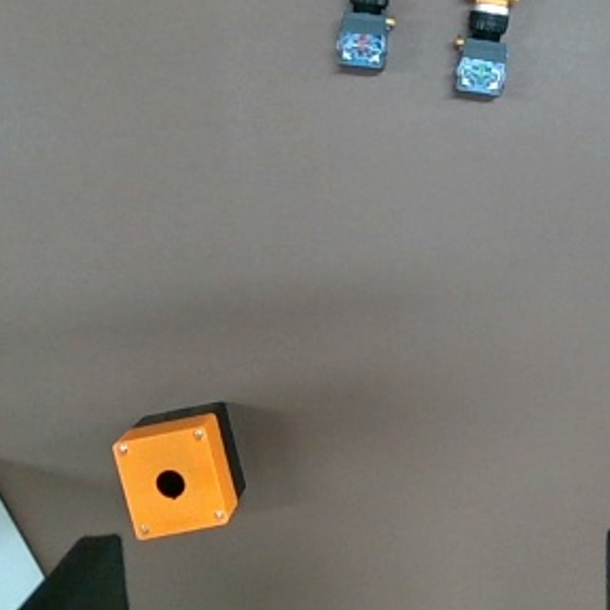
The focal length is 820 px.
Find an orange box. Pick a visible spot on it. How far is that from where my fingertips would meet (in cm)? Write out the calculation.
Where the fingertips would meet: pixel (366, 547), depth: about 16.4 cm
Orange box: pixel (176, 462), depth: about 60.3 cm
Ahead = object depth - fingertip depth = 60.3 - 16.4 = 43.9 cm
Right of the fingertips: about -16.9 cm
Down from the fingertips: about 9.8 cm
Distance = sqrt(ahead^2 + right^2 + down^2) = sqrt(43.9^2 + (-16.9)^2 + 9.8^2) = 48.1 cm
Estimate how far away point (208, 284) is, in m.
0.65
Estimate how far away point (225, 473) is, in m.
0.62
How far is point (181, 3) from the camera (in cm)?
62.4
